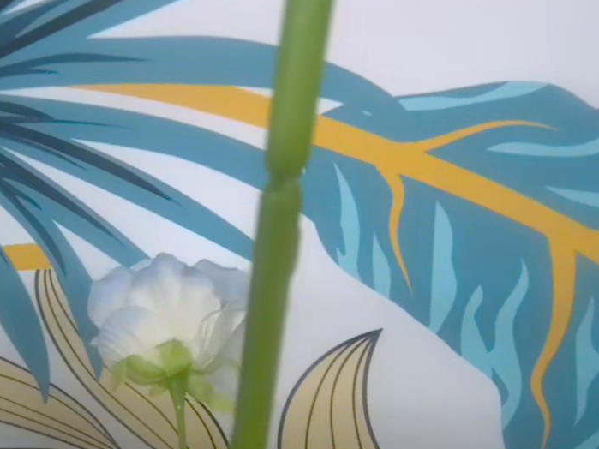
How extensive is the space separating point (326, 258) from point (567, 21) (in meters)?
0.142

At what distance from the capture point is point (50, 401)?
36.2cm

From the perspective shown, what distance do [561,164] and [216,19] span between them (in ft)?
0.572

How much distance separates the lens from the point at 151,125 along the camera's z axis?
306 mm

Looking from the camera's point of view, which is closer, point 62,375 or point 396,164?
point 396,164

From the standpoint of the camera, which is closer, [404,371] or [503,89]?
[503,89]

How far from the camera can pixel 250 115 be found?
0.302 m

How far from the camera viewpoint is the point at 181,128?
30.5 centimetres

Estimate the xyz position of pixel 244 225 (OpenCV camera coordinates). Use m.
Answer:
(-0.031, 0.002, 0.316)

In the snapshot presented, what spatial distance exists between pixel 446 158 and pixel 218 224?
0.119 metres

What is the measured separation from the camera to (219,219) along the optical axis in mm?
317

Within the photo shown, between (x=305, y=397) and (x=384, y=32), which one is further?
(x=305, y=397)

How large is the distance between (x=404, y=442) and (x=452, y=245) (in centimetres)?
11.8

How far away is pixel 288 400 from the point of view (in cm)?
34.6

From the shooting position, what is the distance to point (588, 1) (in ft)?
0.918

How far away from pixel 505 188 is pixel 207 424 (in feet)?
0.697

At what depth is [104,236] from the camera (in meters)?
0.326

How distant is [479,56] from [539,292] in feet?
0.373

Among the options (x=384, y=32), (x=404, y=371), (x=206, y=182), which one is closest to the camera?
(x=384, y=32)

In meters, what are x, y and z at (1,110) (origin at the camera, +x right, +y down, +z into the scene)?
(-0.164, -0.058, 0.309)

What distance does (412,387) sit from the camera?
33.7cm

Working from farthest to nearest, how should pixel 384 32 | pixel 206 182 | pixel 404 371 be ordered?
pixel 404 371
pixel 206 182
pixel 384 32

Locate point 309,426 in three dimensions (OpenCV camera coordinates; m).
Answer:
(0.005, 0.117, 0.350)
